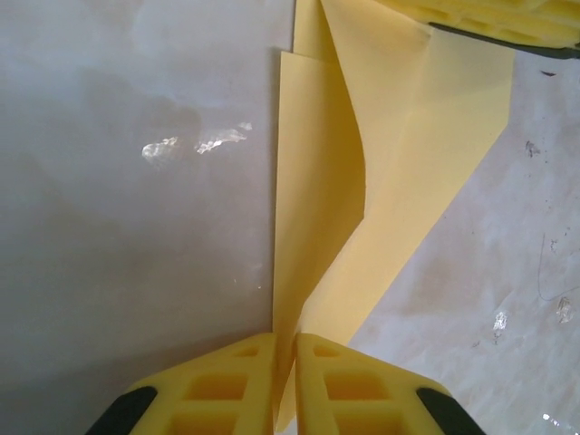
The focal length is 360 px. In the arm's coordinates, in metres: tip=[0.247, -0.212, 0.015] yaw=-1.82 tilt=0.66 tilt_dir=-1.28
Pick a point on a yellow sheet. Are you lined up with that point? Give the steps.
Yellow sheet: at (381, 88)
Spot straight below the gripper: (280, 345)
Error right in the picture ≈ 0.032 m
Error up in the picture ≈ 0.070 m
Picture right, in the arm's axes = (cos(yaw), sin(yaw)) = (cos(-1.82), sin(-1.82)) = (-0.247, -0.969)
Picture up, in the arm's axes = (-sin(yaw), cos(yaw)) = (0.969, -0.247)
Move = error right × picture right + error up × picture up = 0.032 × (-0.247, -0.969) + 0.070 × (0.969, -0.247) = (0.060, -0.048) m
Goal = tip + move = (0.247, -0.212) + (0.060, -0.048) = (0.307, -0.260) m
Length of the move = √(0.060² + (-0.048)²) = 0.077 m
Lined up (within 0.02 m)? 0.077 ≥ 0.02, so no
